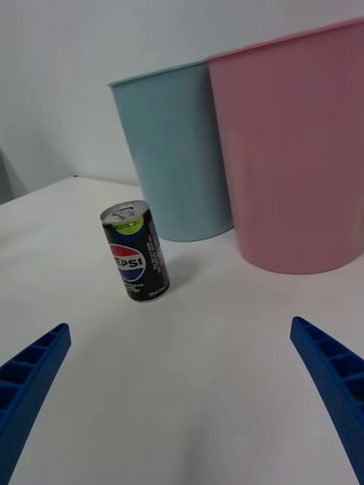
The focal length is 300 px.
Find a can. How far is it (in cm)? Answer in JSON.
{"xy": [132, 235], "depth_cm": 29.2}
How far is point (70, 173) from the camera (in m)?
0.991
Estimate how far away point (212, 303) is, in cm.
31.2
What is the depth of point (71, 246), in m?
0.504
